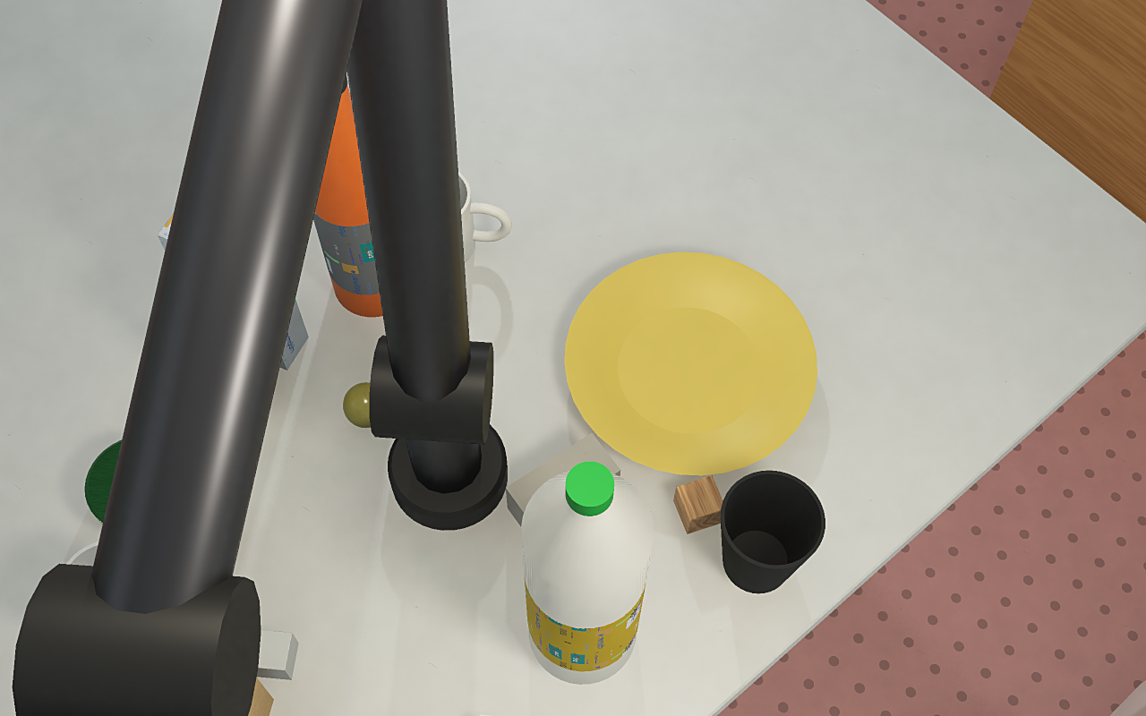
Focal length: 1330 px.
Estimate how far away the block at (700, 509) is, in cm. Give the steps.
True size ≈ 4.0 cm
Endpoints: (691, 481), (707, 527)
Apparent size = √((707 - 691)² + (527 - 481)²) = 49 px
Depth = focal length × true size / apparent size = 1330 × 4.0 / 49 = 108.6 cm
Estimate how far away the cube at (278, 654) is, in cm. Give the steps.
True size ≈ 3.5 cm
Endpoints: (276, 677), (280, 632)
Apparent size = √((280 - 276)² + (677 - 632)²) = 45 px
Depth = focal length × true size / apparent size = 1330 × 3.5 / 45 = 103.4 cm
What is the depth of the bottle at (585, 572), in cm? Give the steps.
True size ≈ 8.4 cm
Endpoints: (524, 562), (645, 582)
Apparent size = √((645 - 524)² + (582 - 562)²) = 123 px
Depth = focal length × true size / apparent size = 1330 × 8.4 / 123 = 90.8 cm
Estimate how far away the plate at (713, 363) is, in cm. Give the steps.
True size ≈ 22.3 cm
Endpoints: (565, 363), (816, 363)
Apparent size = 816 - 565 = 251 px
Depth = focal length × true size / apparent size = 1330 × 22.3 / 251 = 118.2 cm
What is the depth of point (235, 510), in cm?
57.6
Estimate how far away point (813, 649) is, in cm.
183.9
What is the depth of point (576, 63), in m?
1.36
